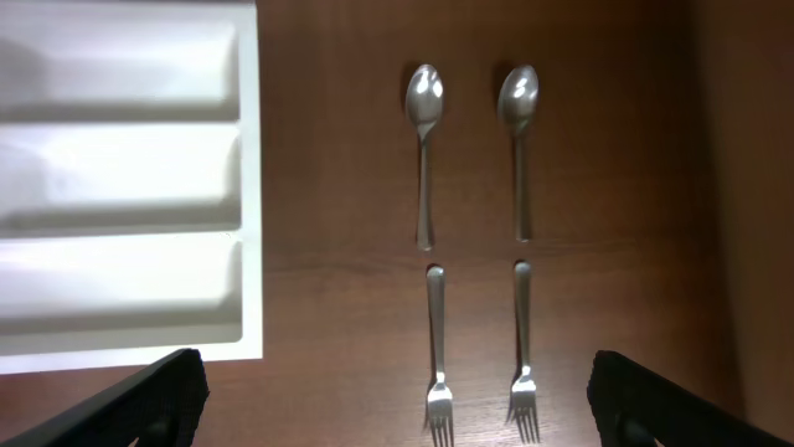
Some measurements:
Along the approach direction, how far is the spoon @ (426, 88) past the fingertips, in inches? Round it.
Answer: 15 inches forward.
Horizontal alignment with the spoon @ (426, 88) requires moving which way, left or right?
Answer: From what I can see, right.
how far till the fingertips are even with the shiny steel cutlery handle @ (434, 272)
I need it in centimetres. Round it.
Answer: 31 centimetres forward.
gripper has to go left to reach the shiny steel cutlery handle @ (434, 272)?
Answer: Nope
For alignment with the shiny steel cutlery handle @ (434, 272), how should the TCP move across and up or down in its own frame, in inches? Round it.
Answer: It's 2 inches right and 6 inches down.
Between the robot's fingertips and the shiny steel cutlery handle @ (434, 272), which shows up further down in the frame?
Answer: In the frame, the robot's fingertips appear further down.
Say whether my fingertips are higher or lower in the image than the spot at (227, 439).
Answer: The fingertips are higher in the image.
